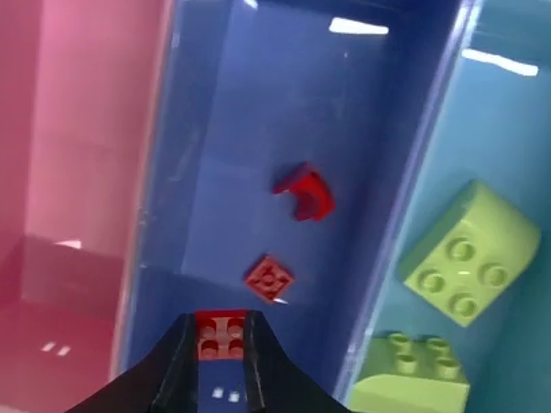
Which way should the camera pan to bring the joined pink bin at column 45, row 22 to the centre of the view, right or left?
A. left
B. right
A

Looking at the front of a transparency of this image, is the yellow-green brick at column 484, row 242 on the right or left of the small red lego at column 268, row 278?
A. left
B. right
B

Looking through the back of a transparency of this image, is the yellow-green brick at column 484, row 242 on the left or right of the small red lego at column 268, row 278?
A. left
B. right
A

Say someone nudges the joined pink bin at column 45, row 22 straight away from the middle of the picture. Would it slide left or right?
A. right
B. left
B

